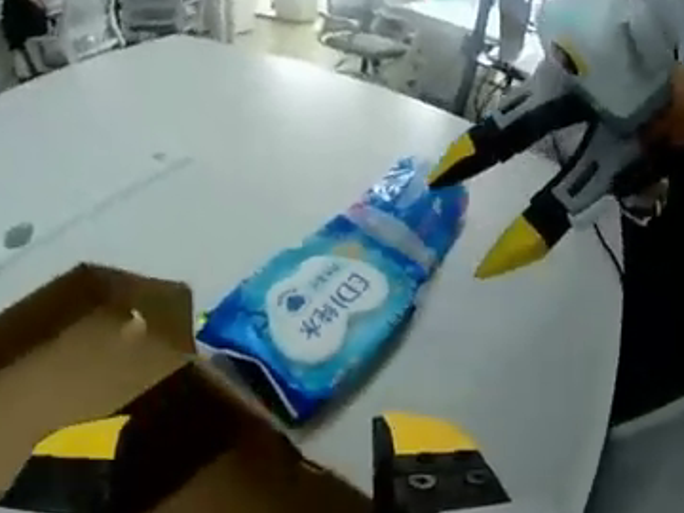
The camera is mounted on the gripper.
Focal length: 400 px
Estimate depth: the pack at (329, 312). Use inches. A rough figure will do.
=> 12 inches
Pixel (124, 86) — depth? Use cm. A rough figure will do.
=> 65 centimeters
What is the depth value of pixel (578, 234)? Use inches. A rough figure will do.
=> 20 inches
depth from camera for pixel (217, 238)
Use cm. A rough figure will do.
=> 39 centimeters
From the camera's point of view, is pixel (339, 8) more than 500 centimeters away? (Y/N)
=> N
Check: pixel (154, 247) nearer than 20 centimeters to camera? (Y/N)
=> N
